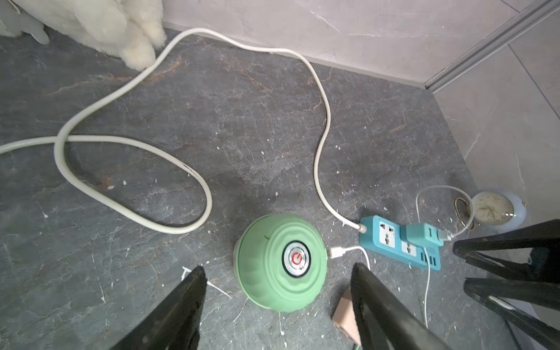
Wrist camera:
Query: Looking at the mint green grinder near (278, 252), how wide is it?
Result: 9.0 cm.
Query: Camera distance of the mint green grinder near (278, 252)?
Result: 17.5 cm.
